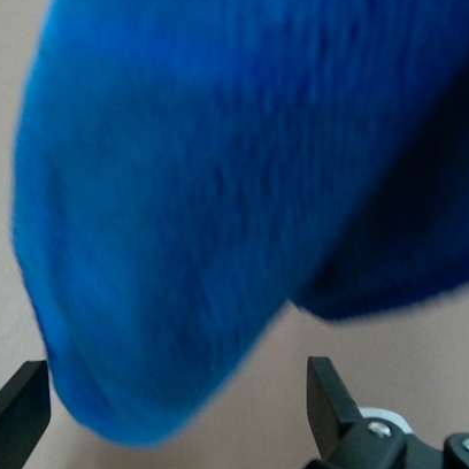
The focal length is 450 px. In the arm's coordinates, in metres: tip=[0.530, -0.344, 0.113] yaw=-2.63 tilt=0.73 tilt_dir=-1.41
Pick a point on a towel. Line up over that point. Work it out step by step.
Towel: pixel (313, 114)
Spot straight below the gripper: (180, 368)
Offset right in the picture ≈ 0.002 m
Offset up in the picture ≈ 0.026 m
Picture right, in the arm's axes = (cos(yaw), sin(yaw)) = (cos(-2.63), sin(-2.63)) = (-0.872, -0.490)
Picture up, in the arm's axes = (-sin(yaw), cos(yaw)) = (0.490, -0.872)
Move = offset right × picture right + offset up × picture up = 0.002 × (-0.872, -0.490) + 0.026 × (0.490, -0.872) = (0.011, -0.024) m
Target = tip + move = (0.530, -0.344) + (0.011, -0.024) = (0.541, -0.368) m
Length of the move = √(0.011² + (-0.024)²) = 0.026 m
Lined up before moving (within 0.02 m)? 0.026 ≥ 0.02, so no
